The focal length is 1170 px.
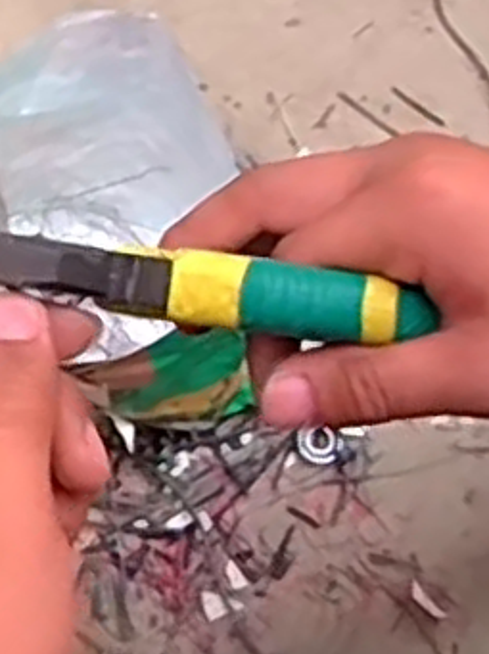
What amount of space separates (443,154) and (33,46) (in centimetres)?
49.6

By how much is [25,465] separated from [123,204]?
718mm

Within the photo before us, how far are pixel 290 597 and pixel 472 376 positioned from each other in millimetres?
597

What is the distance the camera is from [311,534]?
0.896 meters

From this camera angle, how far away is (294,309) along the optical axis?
0.997ft

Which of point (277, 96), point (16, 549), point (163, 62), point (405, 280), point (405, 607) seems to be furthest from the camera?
point (277, 96)

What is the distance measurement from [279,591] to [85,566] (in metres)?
0.145

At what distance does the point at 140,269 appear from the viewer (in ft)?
0.943

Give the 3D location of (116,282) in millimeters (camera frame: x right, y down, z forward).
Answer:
(-31, -11, 285)

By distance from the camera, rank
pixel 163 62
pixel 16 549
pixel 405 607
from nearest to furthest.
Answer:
pixel 16 549
pixel 163 62
pixel 405 607

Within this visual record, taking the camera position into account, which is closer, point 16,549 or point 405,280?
point 16,549

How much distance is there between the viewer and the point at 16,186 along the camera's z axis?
920mm

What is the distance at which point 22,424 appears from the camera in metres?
0.250

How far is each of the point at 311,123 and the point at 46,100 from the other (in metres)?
0.292

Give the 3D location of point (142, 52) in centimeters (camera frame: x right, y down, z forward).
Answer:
(-6.6, -17.9, 75.8)

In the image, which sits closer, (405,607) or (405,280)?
(405,280)

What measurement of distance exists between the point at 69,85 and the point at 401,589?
1.431 ft

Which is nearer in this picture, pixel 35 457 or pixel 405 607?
pixel 35 457

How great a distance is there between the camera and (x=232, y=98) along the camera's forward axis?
1.011 m

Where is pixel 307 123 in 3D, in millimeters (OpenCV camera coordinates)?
(55, -177, 1019)

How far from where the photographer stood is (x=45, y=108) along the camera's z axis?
81.3 centimetres

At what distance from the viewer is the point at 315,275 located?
30.9cm

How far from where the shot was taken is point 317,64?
103.3 centimetres
